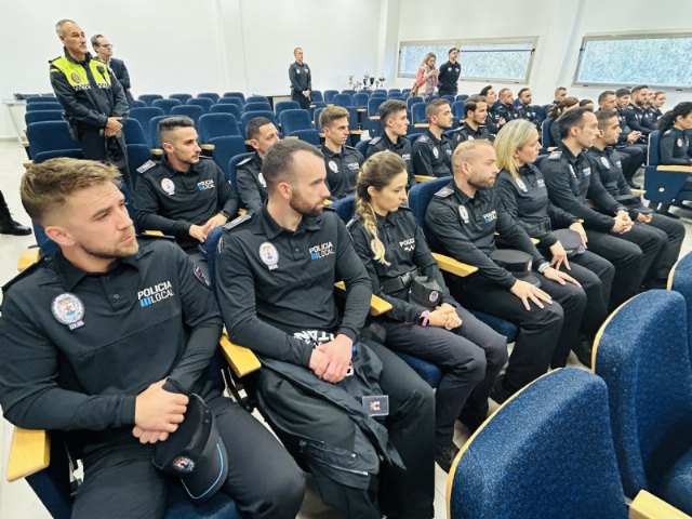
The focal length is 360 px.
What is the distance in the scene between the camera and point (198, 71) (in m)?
8.19

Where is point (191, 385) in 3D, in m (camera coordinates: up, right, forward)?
(-0.37, -0.45, 1.07)

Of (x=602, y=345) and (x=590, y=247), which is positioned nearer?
(x=602, y=345)

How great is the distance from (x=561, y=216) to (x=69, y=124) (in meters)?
3.75

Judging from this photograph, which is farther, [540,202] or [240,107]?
[240,107]

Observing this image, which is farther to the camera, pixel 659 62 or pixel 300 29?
pixel 300 29

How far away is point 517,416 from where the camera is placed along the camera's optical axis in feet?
1.82

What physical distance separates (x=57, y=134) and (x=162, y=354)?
2.98 m

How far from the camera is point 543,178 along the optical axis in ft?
7.89

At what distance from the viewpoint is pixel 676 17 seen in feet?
20.6

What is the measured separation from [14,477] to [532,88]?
9.98 metres

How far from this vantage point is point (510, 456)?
1.64 feet

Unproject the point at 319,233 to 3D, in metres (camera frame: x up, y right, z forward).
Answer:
(0.10, -0.10, 1.40)

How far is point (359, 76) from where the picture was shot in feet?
35.4

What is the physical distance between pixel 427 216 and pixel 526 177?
81cm

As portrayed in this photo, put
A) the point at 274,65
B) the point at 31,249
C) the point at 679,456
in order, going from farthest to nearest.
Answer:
the point at 274,65 → the point at 31,249 → the point at 679,456

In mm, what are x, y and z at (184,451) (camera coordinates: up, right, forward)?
(-461, -388, 876)

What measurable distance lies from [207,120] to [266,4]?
6355 mm

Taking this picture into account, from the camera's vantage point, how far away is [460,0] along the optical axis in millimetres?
9320

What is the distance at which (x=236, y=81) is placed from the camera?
28.0 feet

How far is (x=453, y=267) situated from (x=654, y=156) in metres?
3.55

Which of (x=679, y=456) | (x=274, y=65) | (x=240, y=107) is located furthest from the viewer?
(x=274, y=65)

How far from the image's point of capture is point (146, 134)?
4.69 metres
